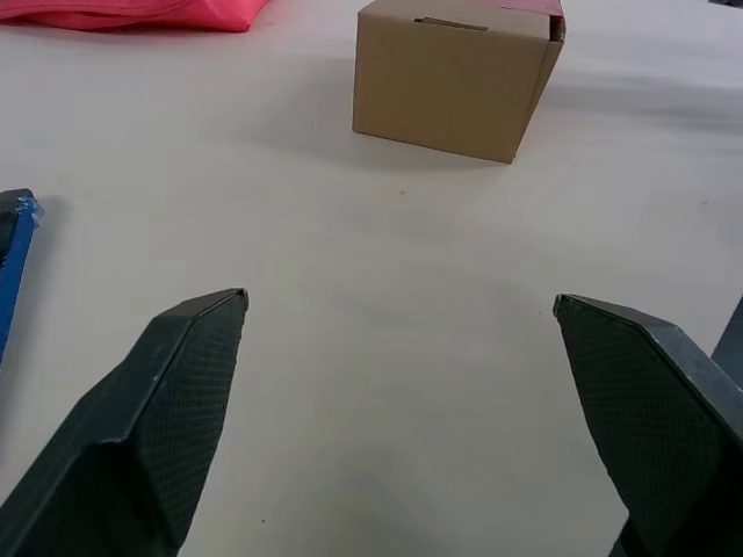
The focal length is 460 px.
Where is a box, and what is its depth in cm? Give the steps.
Pixel: (453, 72)
Endpoints: (355, 71), (546, 82)
Span in the image = sqrt((546 - 355)^2 + (82 - 71)^2) = 191 px
True span ≈ 9.0 cm
Distance from the camera = focal length * true span / span in the image = 460 * 9.0 / 191 = 21.7 cm
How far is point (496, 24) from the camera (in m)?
0.202
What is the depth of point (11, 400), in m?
0.126
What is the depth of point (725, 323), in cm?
16.1
